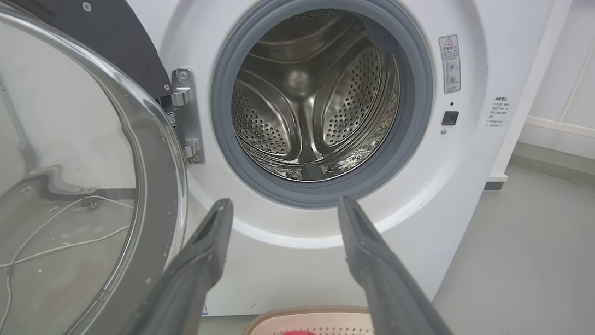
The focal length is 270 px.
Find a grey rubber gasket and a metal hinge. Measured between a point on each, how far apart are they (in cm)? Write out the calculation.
Grey rubber gasket: pixel (316, 195), depth ≈ 49.0 cm
Metal hinge: pixel (180, 104), depth ≈ 36.7 cm
Gap across the image ≈ 23.6 cm
Depth gap = 49.0 − 36.7 = 12.3 cm
Total distance = √(gap across the image² + depth gap²) = √(23.6² + 12.3²) = 26.6 cm
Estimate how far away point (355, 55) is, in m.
0.708
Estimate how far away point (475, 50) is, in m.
0.373
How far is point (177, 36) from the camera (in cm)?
35.3
